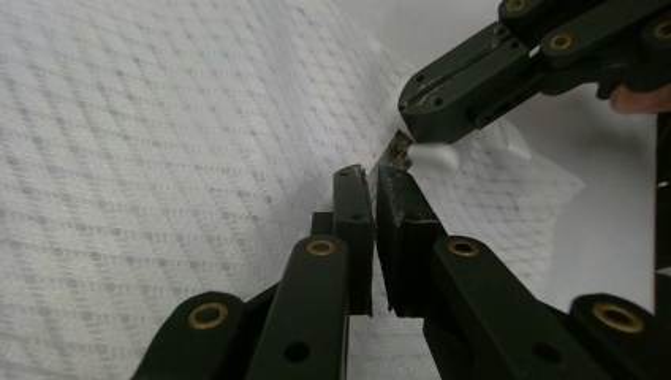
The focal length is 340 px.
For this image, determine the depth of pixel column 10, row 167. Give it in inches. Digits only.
3.6
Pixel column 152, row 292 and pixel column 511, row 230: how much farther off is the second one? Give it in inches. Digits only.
2.0
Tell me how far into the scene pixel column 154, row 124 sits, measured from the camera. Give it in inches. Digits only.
4.3
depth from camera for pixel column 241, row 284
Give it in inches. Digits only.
4.0
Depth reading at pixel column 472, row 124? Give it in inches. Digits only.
4.5
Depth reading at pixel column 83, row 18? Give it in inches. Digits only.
4.4
